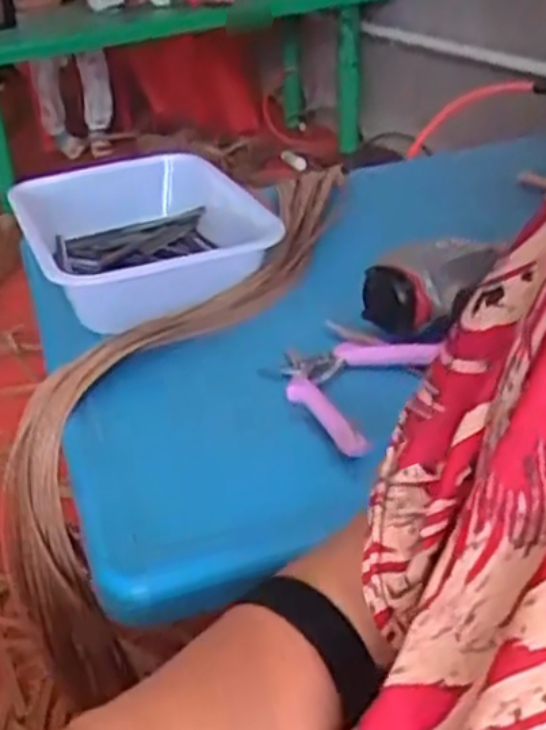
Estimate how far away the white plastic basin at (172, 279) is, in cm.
92.8
